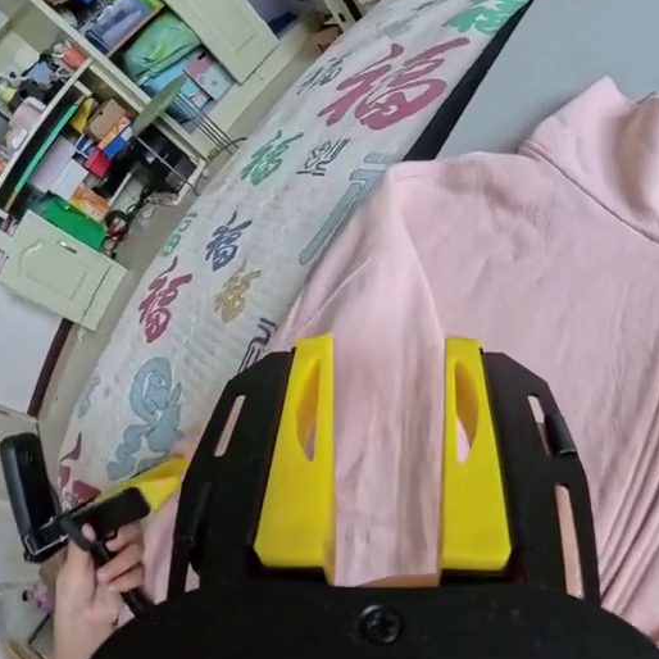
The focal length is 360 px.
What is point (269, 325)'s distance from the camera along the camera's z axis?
1.132ft

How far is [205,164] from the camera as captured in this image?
2.552m

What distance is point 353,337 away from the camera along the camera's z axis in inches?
10.62

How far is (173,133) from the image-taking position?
2279 mm

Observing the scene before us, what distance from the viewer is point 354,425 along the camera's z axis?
0.791ft

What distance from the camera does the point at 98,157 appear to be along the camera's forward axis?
90.91 inches

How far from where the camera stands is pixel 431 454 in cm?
20.3

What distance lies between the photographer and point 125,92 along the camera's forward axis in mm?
1992

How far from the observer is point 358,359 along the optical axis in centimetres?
26.0
